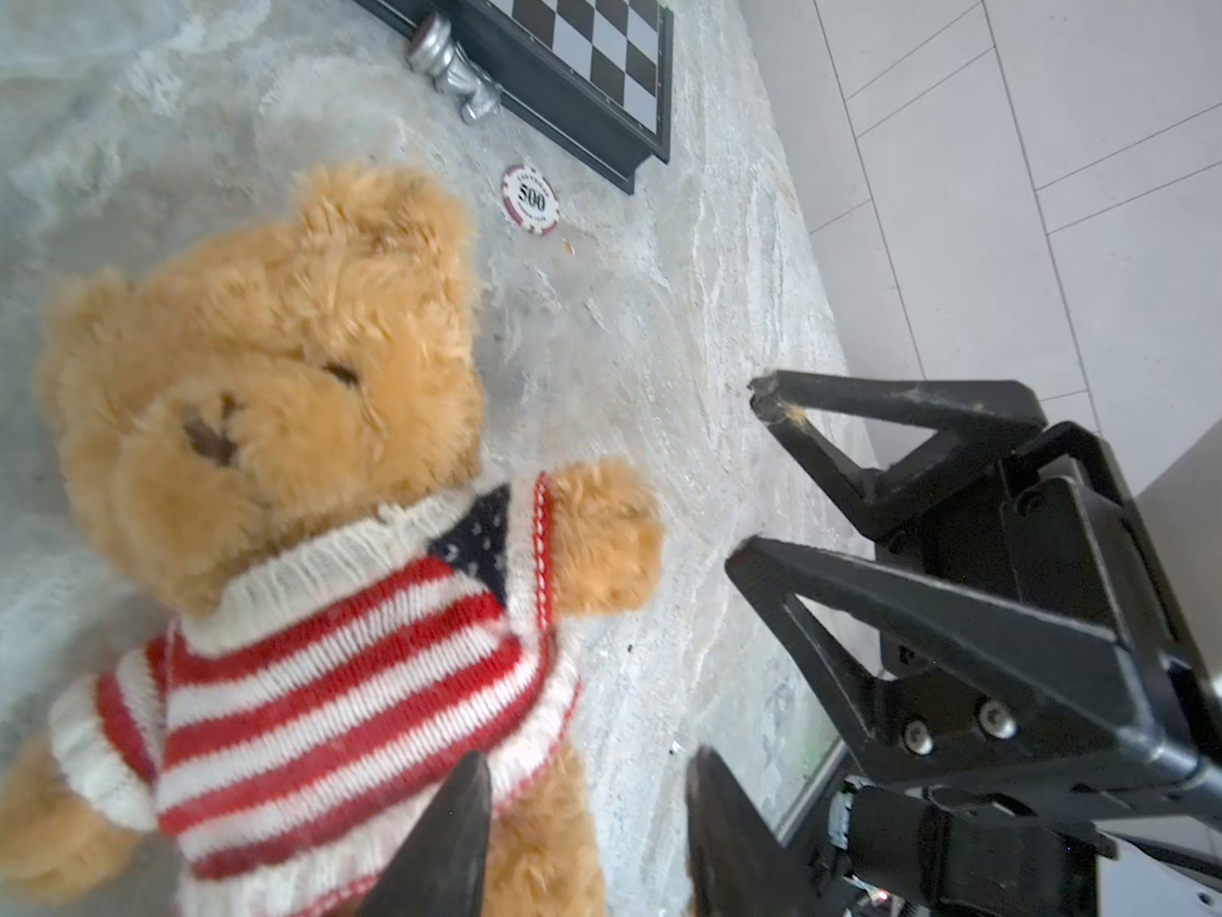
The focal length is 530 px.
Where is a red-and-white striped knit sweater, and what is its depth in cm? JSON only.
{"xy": [273, 737], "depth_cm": 14.2}
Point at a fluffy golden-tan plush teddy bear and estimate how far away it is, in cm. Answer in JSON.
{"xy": [262, 388], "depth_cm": 13.5}
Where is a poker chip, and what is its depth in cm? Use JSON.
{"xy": [531, 206], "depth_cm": 32.7}
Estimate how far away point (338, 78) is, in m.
0.266
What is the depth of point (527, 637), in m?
0.158
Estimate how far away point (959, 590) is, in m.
0.121
